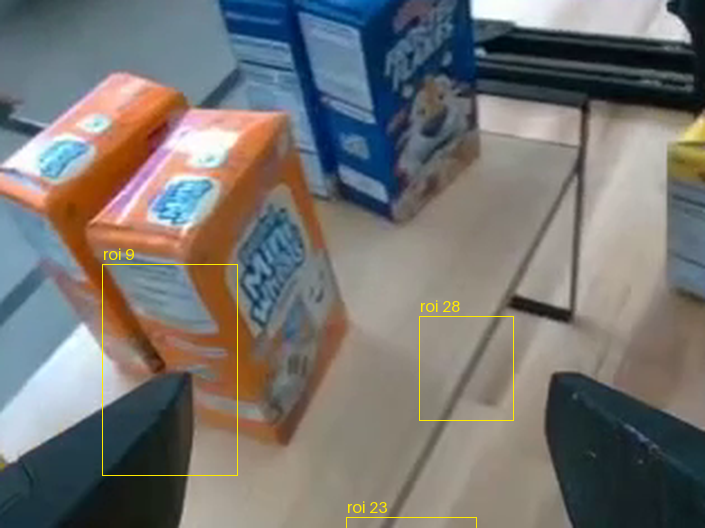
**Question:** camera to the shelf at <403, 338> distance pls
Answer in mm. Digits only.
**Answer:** 332

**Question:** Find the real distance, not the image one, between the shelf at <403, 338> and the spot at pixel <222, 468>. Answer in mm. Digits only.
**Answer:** 99

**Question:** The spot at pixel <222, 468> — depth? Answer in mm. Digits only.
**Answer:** 301

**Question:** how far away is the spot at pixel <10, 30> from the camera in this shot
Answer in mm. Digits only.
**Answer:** 3169

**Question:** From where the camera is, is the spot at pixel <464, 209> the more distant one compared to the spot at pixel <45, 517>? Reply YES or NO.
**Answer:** YES

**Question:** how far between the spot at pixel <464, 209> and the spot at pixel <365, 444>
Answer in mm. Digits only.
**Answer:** 144

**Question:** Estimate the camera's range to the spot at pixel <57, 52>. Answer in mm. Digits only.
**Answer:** 2923

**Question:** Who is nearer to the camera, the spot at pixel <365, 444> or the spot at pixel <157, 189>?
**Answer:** spot at pixel <157, 189>

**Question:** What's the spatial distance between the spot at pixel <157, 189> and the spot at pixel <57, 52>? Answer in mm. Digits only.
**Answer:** 3039

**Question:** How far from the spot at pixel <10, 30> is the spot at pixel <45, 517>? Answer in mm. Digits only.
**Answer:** 3615

